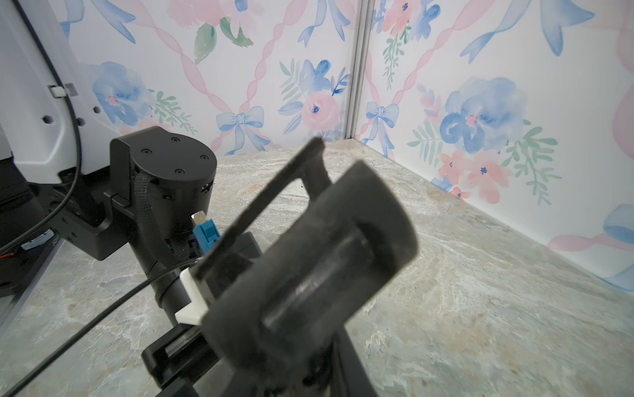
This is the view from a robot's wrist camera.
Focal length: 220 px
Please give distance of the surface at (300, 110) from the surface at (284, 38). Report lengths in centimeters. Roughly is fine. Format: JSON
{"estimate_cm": 19}
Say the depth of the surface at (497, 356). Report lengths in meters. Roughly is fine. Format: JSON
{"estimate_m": 0.23}
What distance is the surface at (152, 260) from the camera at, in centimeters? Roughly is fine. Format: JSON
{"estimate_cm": 18}
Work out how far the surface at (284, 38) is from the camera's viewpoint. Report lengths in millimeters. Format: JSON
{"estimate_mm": 609}
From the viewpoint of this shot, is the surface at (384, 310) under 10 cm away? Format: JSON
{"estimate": false}
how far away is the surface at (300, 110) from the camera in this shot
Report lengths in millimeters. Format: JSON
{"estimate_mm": 724}
